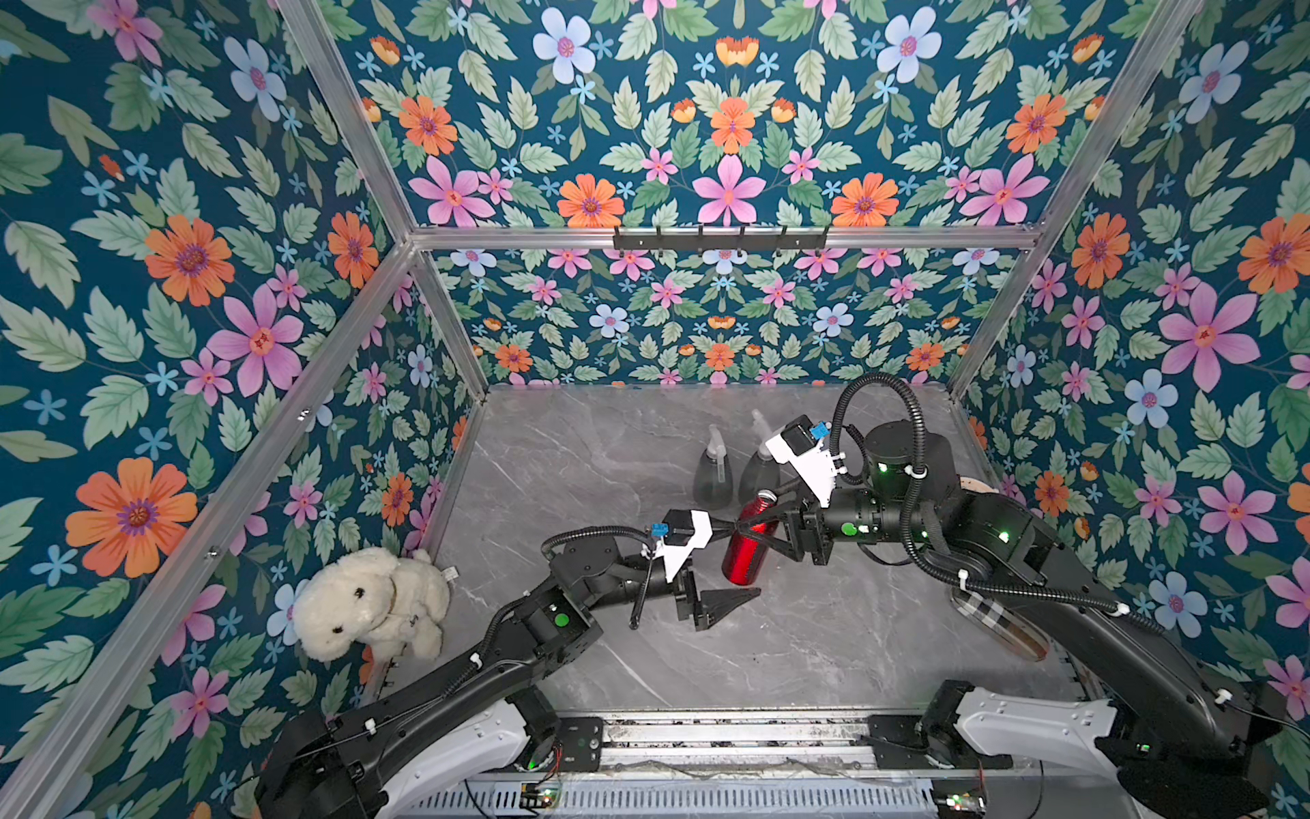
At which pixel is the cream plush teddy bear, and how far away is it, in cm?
(366, 597), 73.5 cm
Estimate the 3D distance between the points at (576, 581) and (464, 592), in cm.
51.5
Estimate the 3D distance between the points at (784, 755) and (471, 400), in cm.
103.0
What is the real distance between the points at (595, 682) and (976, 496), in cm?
64.7
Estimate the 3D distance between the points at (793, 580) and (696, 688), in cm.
25.5
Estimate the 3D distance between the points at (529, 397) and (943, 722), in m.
1.055
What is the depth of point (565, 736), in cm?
76.0
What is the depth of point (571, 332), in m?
1.143
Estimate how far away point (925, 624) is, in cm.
87.3
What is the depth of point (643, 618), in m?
0.882
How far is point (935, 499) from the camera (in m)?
0.444
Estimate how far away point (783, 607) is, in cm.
89.7
